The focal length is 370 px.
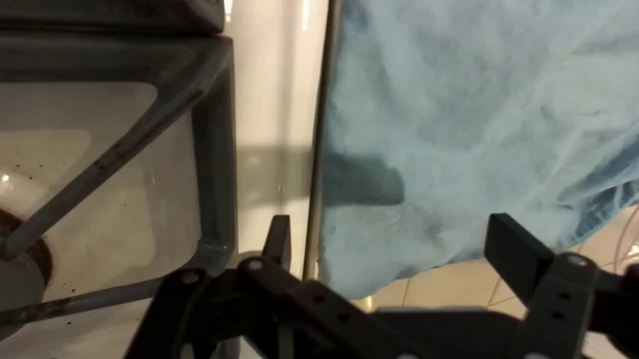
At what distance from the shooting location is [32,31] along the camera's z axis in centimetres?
12.7

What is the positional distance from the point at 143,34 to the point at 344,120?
9.6 cm

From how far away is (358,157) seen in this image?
20.0cm

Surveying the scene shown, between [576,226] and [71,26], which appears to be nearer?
[71,26]

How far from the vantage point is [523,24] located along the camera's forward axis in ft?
0.654

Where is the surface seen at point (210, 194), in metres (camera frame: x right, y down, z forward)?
(-0.058, 0.007, 0.190)

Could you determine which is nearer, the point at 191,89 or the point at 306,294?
the point at 306,294

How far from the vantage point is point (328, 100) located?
0.586 feet

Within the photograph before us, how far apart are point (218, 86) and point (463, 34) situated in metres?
0.127

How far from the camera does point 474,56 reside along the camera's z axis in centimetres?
20.0

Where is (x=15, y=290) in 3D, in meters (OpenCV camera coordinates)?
(-0.147, 0.052, 0.176)

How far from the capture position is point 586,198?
1.055 ft

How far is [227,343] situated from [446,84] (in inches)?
8.38

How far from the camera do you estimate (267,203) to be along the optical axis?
208mm

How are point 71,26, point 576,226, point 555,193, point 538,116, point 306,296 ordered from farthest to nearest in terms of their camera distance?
1. point 576,226
2. point 555,193
3. point 538,116
4. point 71,26
5. point 306,296

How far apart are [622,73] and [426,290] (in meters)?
0.212

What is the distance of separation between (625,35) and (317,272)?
256 millimetres

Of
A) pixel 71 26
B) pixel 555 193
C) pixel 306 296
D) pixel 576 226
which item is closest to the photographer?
pixel 306 296

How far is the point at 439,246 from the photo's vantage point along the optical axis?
0.883 ft

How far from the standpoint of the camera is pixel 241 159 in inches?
7.50

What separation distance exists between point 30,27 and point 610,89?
337 mm

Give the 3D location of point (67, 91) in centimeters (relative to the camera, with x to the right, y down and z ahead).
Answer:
(-10.7, -3.8, 15.5)
